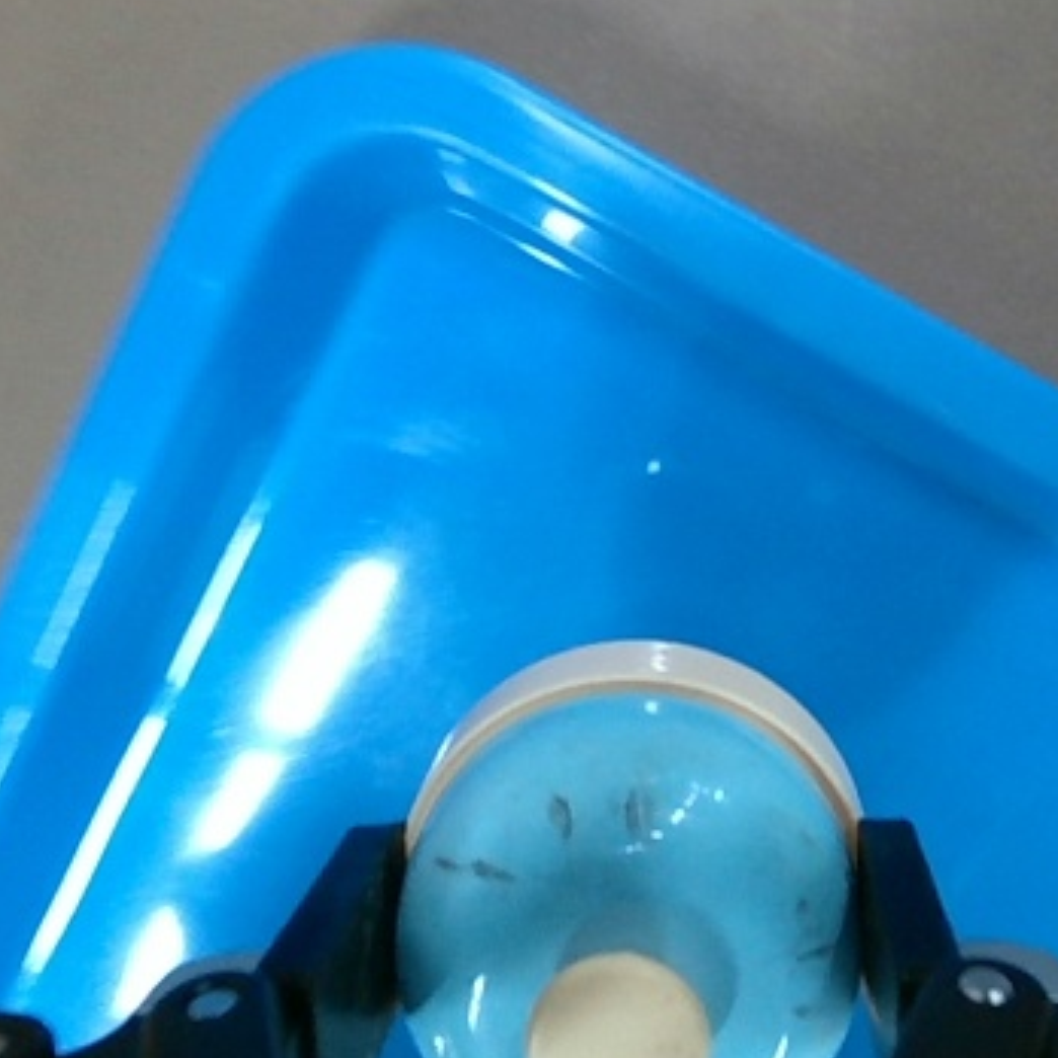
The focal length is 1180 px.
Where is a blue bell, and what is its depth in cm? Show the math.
Position in the image: (621, 925)
Edges: (402, 902), (852, 902)
Span in pixels = 852 − 402 = 450 px
Physical span ≈ 5.4 cm
Depth = focal length × physical span / span in pixels = 1180 × 5.4 / 450 = 14.2 cm
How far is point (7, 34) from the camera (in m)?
0.206
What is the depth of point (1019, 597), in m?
0.223
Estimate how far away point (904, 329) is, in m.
0.184
